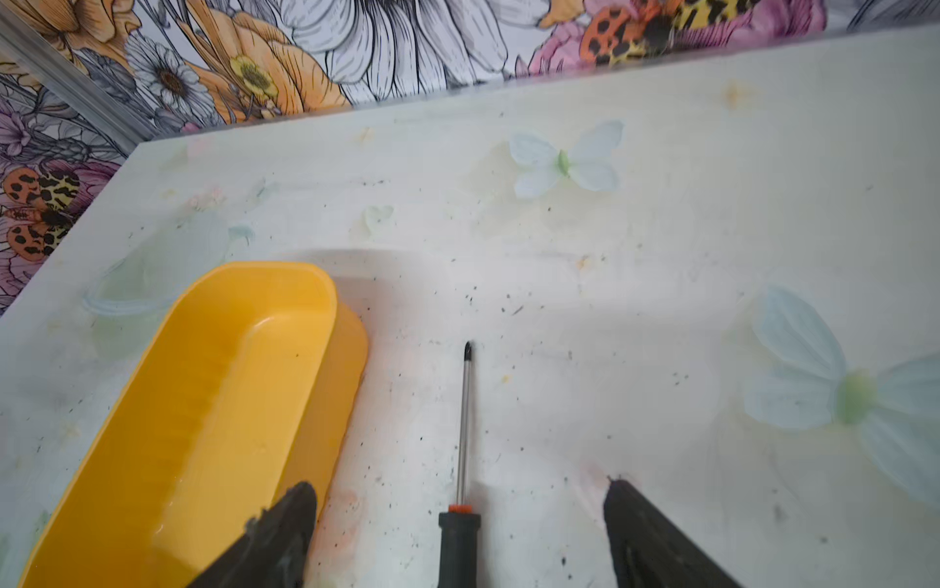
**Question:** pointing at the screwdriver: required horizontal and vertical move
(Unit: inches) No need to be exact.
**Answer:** 0 inches to the left and 4 inches down, roughly.

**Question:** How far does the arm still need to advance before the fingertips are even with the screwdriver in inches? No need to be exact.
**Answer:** 2 inches ahead.

